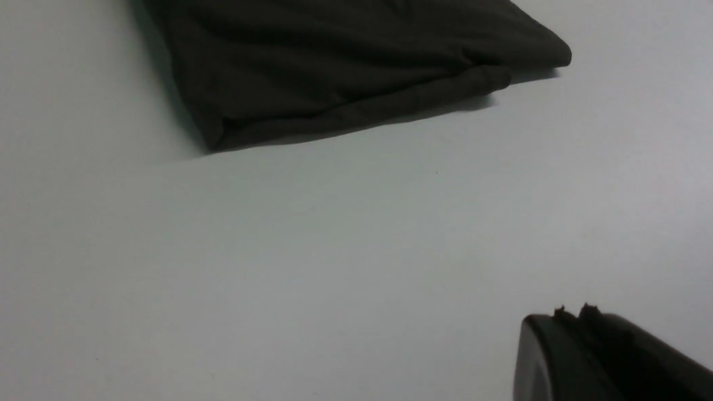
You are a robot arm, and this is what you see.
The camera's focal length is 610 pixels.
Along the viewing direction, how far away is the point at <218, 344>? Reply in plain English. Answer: The distance from the camera to the point at <218, 344> is 14.5 inches.
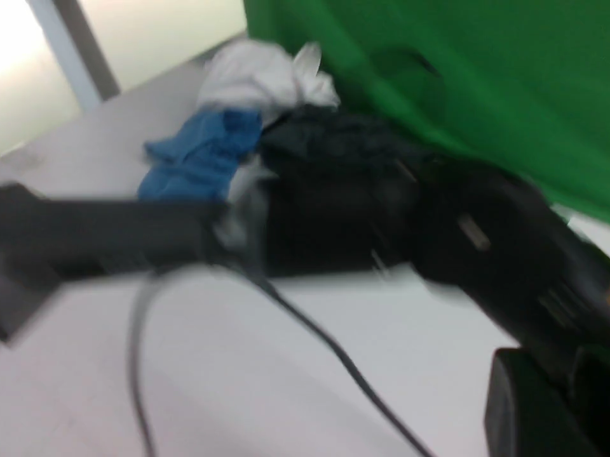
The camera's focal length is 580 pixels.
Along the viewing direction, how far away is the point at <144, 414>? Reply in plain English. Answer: The distance from the camera to the point at <144, 414> is 24.1 inches.
